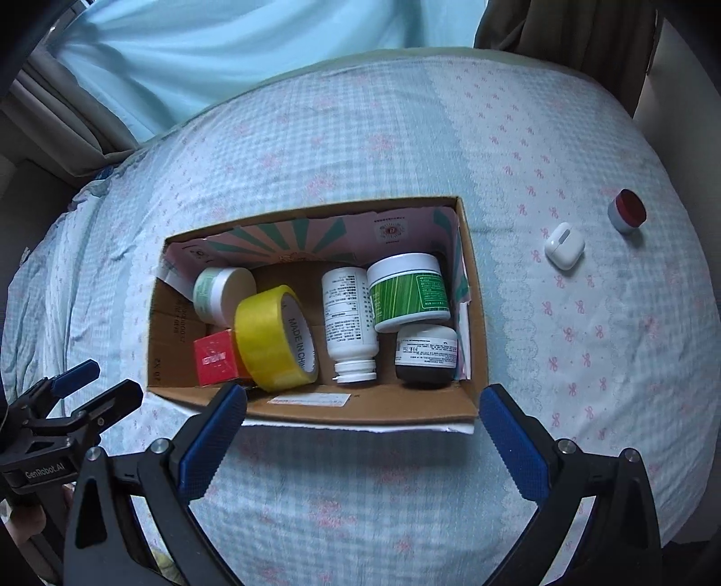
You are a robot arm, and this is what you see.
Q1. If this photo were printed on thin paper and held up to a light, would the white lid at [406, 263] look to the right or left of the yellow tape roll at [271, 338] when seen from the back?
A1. Left

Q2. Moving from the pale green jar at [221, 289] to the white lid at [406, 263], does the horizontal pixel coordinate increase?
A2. Yes

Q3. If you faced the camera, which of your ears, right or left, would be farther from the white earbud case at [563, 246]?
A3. Right

